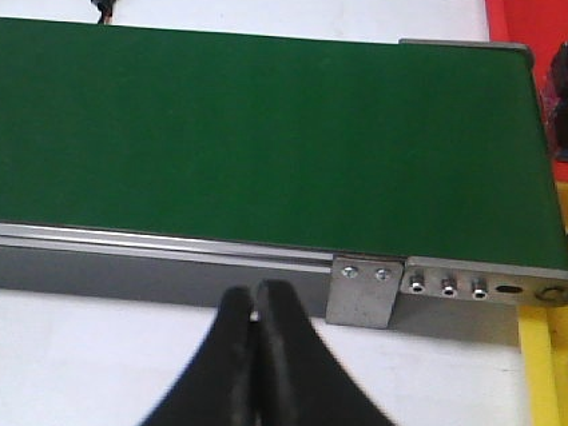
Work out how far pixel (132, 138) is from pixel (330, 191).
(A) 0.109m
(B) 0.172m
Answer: A
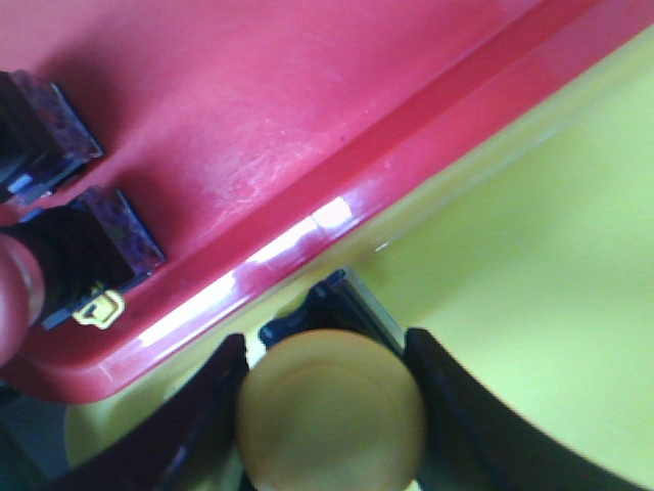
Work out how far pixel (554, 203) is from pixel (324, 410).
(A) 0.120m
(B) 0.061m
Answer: A
